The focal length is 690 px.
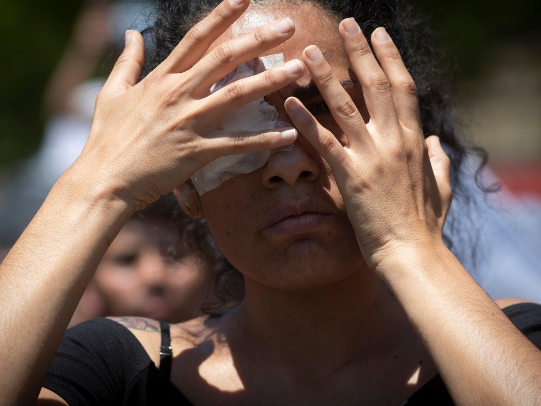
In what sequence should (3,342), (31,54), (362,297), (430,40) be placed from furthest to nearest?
(31,54), (430,40), (362,297), (3,342)

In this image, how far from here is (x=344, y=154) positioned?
1765mm

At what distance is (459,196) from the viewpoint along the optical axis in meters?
2.79

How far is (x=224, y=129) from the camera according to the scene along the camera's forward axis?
1842 mm

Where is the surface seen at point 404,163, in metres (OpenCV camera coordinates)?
(0.35, -0.10, 1.79)

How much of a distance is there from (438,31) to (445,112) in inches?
22.6

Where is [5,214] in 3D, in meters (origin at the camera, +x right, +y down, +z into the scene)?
(-2.18, 0.09, 5.67)

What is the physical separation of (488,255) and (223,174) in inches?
74.3

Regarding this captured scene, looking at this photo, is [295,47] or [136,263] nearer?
[295,47]

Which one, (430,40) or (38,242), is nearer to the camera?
(38,242)

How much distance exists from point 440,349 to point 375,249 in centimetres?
32

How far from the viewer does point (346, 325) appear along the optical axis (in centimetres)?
216

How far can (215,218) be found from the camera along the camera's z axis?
2.06 metres

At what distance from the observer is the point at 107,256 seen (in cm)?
394

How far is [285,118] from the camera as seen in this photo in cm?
187

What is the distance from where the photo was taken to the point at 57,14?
8338mm

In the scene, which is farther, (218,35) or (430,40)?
(430,40)

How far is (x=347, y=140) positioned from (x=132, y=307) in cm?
234

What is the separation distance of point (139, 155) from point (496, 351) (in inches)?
38.7

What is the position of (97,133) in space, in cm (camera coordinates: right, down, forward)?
(-46, -19, 186)

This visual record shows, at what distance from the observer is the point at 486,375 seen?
154 centimetres

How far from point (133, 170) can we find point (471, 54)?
641 cm

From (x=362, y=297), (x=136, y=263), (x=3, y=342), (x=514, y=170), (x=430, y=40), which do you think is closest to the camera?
(x=3, y=342)
